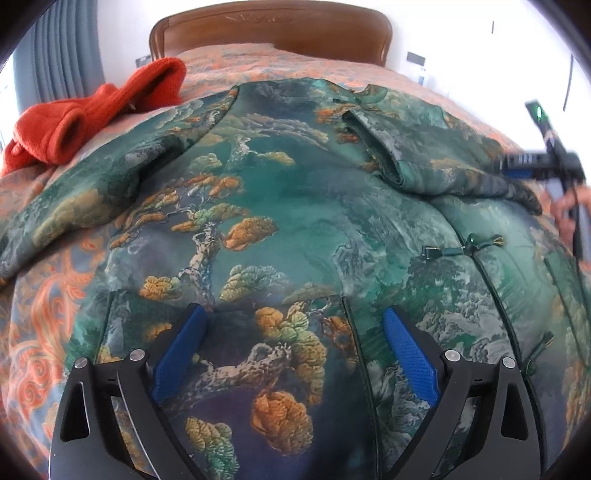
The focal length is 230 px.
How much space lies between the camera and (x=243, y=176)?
0.539ft

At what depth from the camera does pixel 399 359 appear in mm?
81

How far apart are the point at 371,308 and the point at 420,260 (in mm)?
43

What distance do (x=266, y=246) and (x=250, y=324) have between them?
0.144 feet

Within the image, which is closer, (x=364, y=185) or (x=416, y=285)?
(x=416, y=285)

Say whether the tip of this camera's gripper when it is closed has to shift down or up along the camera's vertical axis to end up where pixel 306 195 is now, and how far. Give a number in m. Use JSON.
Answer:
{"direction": "up", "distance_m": 0.068}

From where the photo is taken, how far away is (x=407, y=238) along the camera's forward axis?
0.13 meters

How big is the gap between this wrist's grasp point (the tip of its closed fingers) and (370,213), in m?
0.07

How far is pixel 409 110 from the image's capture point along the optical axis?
0.32m

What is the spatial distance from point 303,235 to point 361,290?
0.145 ft

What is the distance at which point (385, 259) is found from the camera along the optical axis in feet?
0.39

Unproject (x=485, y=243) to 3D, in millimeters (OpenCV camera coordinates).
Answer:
(142, -2, 125)

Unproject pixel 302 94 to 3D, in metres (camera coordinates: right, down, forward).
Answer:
(0.013, -0.224, 0.284)

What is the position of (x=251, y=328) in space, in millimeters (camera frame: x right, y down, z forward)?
(-20, 39, 102)

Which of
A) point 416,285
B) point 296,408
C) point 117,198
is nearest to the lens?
point 296,408

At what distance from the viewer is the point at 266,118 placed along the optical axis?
0.24 m

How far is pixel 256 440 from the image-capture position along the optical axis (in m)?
0.07

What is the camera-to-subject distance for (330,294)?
11.0 cm

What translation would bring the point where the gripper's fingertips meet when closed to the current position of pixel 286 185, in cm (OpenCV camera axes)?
(-0.5, -7.7, 2.6)

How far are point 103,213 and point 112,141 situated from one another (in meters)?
0.14

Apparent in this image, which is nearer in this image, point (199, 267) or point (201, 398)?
point (201, 398)

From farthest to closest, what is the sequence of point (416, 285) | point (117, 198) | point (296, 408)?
point (117, 198), point (416, 285), point (296, 408)

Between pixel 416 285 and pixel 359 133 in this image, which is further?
pixel 359 133

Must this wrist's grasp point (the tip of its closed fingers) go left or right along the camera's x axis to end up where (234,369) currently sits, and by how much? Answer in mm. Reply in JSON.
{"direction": "left", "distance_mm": 26}

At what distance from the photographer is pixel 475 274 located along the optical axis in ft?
0.35

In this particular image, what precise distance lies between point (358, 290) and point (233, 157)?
0.485 feet

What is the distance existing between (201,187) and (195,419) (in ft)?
0.50
